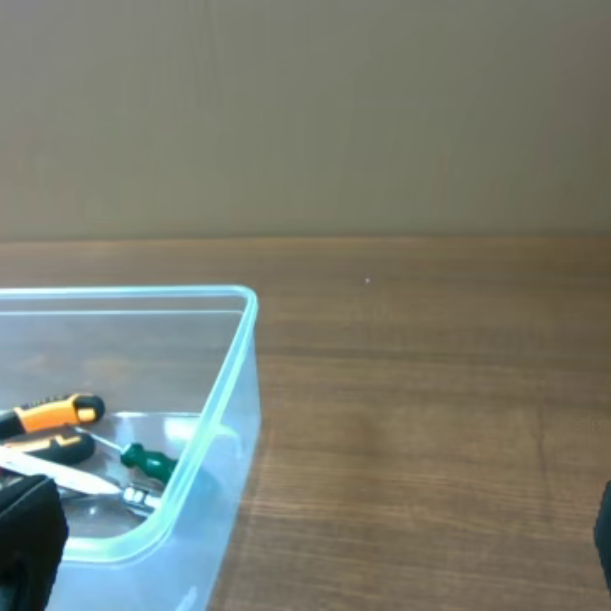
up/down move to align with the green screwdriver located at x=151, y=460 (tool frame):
Down 149 millimeters.
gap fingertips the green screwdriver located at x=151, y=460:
261 millimeters.
